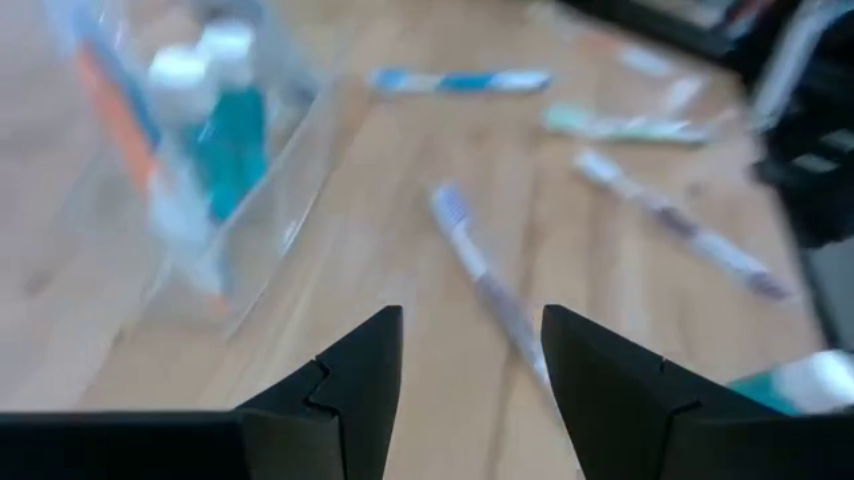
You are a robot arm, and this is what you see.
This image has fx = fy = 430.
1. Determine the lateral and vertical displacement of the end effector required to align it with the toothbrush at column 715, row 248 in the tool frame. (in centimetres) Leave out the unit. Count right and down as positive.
21.3, 6.3
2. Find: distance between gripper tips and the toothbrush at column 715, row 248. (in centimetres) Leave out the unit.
31.2
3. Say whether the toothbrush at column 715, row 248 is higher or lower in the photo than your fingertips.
higher
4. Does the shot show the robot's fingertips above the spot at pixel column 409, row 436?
yes
